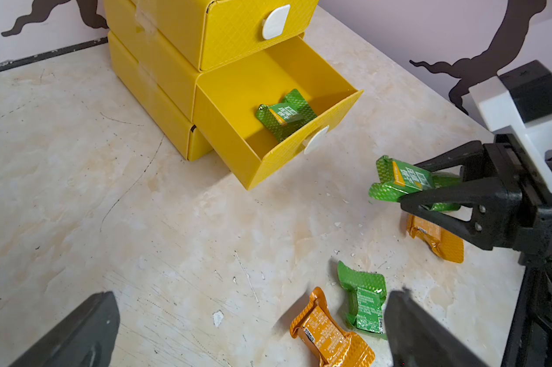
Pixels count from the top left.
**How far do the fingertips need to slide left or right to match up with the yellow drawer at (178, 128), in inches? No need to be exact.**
Left: 3 in.

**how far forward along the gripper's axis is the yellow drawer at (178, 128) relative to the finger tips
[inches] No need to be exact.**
11 in.

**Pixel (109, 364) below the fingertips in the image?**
Yes.

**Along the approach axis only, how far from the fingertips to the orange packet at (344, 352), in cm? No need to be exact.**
12 cm.

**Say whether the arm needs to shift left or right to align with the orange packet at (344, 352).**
Right.

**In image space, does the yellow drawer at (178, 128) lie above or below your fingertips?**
Above.

